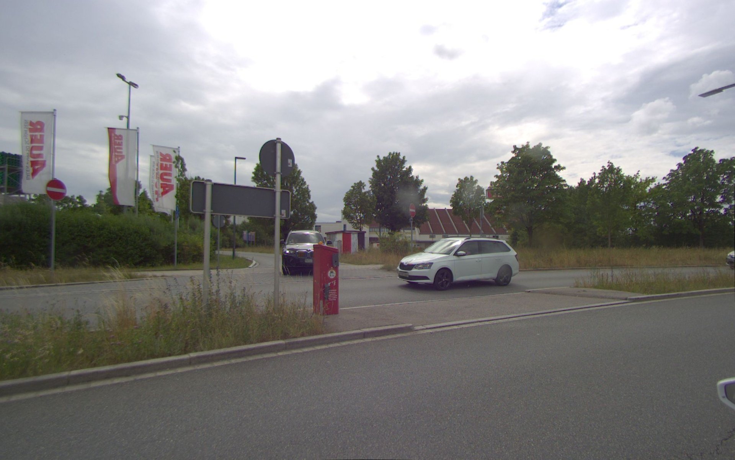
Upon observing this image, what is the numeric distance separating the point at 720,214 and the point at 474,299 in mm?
41422

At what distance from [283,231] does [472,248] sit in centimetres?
4269

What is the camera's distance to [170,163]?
79.6 ft

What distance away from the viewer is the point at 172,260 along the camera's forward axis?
16.5 m

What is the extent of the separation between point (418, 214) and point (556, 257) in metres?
24.6

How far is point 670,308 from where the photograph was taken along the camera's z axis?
298 inches

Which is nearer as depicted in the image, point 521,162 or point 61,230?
point 61,230

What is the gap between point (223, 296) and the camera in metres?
5.74

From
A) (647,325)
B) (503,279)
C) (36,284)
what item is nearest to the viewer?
(647,325)

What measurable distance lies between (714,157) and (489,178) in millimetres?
20601

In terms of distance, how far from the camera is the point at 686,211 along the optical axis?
38.0m

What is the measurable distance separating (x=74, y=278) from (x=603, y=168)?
122ft

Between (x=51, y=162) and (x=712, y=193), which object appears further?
(x=712, y=193)

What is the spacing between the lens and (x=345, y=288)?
33.7 feet

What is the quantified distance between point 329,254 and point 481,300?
12.6 ft

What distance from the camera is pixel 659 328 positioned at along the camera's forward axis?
5974 mm

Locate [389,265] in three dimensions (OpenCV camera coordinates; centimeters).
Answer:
(83, 137, 1649)

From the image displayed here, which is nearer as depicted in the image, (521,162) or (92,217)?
(92,217)

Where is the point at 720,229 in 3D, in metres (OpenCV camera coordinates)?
(34.51, -0.33, 37.14)

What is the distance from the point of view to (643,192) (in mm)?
39243

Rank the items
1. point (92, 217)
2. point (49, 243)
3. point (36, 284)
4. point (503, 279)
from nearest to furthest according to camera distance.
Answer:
point (36, 284)
point (503, 279)
point (49, 243)
point (92, 217)

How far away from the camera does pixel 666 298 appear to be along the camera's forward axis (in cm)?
872

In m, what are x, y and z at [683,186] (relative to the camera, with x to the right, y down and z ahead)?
(29.31, -4.19, 35.24)
